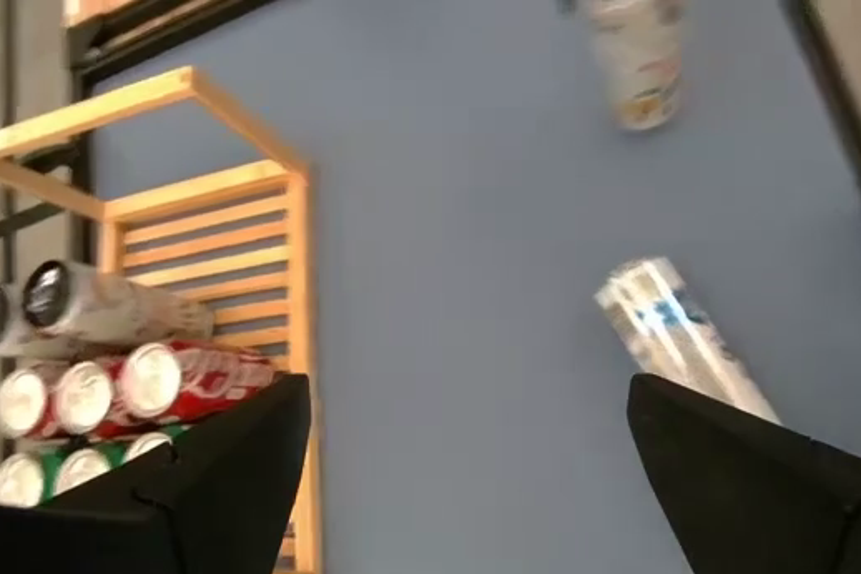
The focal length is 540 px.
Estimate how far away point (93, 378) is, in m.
0.414
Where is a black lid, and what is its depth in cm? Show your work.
Pixel: (47, 288)
Edges: (46, 262), (46, 325)
Size in pixels = 325 − 262 = 63 px
Actual size ≈ 5.0 cm
Distance = focal length × actual size ÷ size in pixels = 540 × 5.0 ÷ 63 = 42.9 cm
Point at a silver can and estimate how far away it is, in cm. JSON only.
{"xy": [660, 323], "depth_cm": 35.6}
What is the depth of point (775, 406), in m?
0.371
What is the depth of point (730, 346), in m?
0.387
